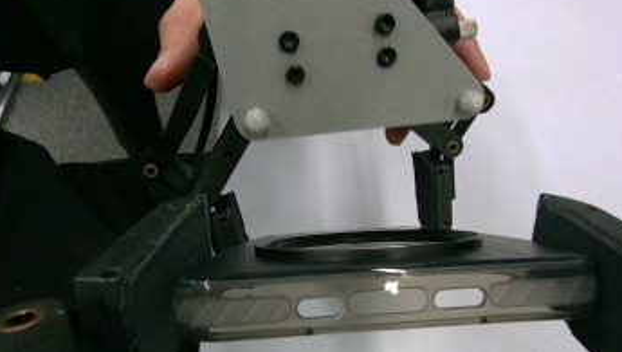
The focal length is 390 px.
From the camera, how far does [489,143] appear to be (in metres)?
0.291

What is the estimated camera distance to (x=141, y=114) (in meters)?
0.483

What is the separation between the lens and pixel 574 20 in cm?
35.4

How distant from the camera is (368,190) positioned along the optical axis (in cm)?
27.6

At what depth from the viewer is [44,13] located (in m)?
0.276

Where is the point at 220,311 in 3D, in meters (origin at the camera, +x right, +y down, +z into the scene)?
(-0.015, 0.023, 0.068)

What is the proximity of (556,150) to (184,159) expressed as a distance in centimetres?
26.6

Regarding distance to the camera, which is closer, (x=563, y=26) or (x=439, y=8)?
(x=439, y=8)

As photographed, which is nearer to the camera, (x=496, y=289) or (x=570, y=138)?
(x=496, y=289)

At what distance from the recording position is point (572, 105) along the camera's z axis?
0.305 metres

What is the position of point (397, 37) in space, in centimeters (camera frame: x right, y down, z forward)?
(2.0, -3.2, 8.9)

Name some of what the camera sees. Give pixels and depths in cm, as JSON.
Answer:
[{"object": "glossy phone case", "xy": [377, 293], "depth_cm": 6.6}]

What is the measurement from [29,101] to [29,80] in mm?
100

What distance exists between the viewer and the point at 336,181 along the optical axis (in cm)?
28.1

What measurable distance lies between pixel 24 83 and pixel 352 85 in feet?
4.907

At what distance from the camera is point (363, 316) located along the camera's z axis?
67 millimetres

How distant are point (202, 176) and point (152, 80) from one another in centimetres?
3.9

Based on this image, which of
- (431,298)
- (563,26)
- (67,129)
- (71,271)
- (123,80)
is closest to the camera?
(431,298)
